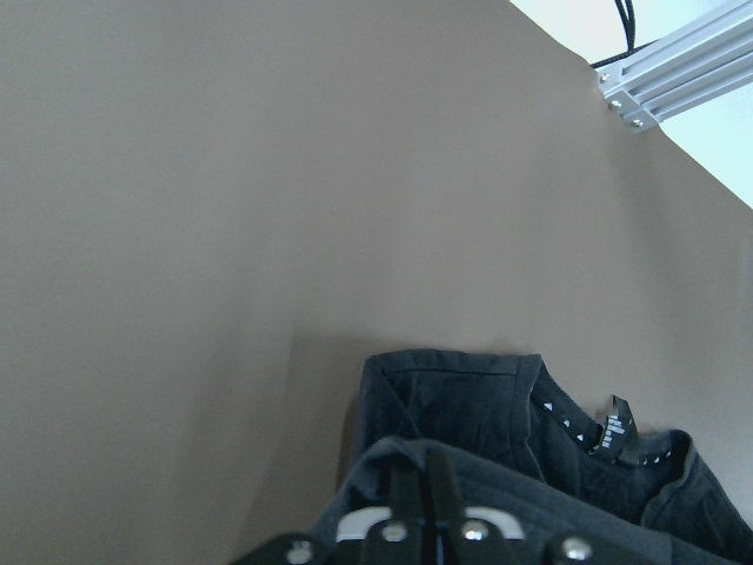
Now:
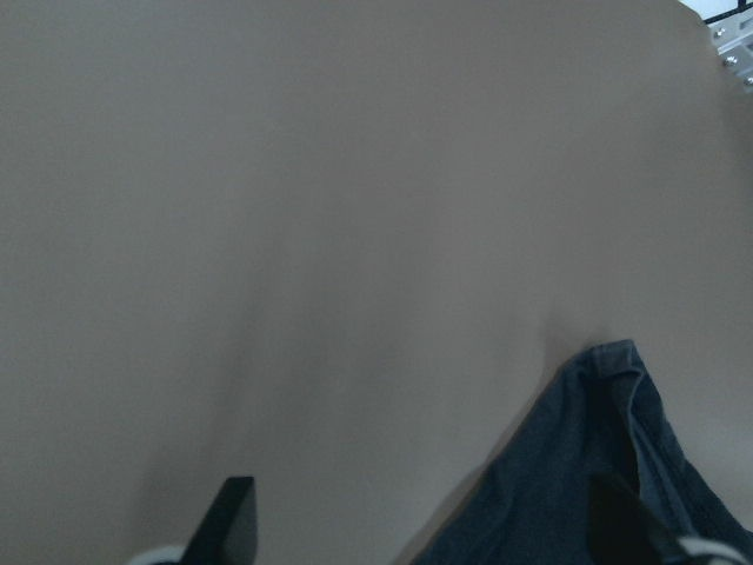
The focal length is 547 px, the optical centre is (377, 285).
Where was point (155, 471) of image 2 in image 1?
out of view
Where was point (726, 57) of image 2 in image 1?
[611, 100]
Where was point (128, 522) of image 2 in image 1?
out of view
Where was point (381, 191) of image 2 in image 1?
[239, 250]
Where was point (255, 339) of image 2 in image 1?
[88, 411]
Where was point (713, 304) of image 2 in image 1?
[591, 341]
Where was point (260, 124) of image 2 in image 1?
[106, 189]
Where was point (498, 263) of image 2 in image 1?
[363, 315]
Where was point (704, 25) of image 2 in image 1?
[590, 69]
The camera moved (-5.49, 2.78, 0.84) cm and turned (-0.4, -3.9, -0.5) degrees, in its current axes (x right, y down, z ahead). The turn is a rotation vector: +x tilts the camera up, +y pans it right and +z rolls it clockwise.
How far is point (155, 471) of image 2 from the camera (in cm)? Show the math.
In image 1: out of view, so can't triangulate
Estimated depth ≈ 19.8 cm
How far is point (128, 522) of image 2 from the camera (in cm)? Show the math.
In image 1: out of view, so can't triangulate
Estimated depth ≈ 18.8 cm
